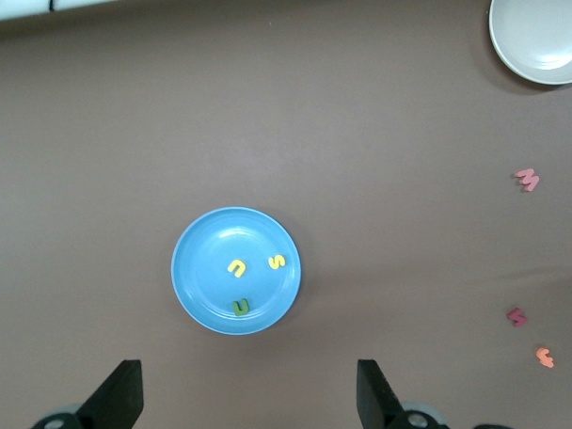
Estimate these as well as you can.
* **measured fingertip distance to the blue plate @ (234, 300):** 416 mm
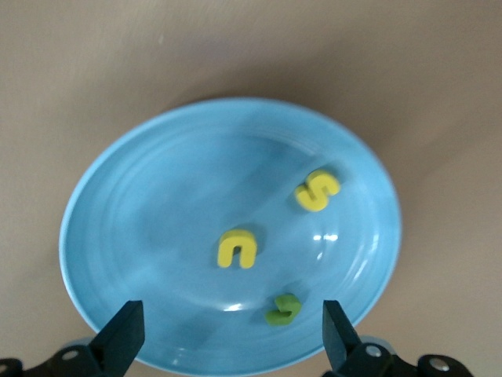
* **measured fingertip distance to the blue plate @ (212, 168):** 77 mm
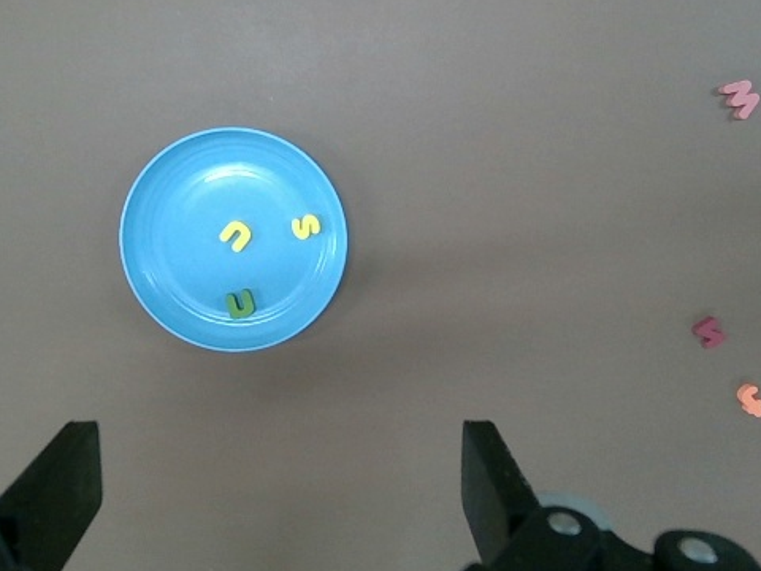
* **measured fingertip distance to the blue plate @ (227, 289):** 396 mm
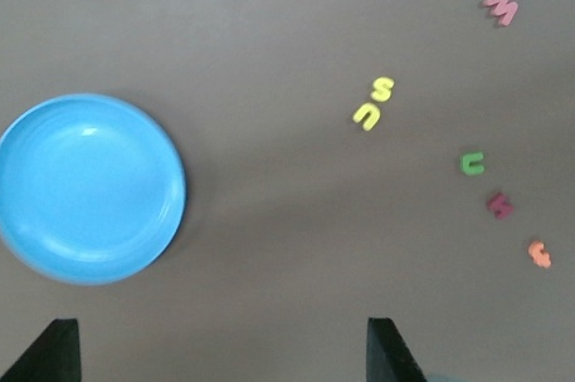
* **measured fingertip distance to the blue plate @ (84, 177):** 385 mm
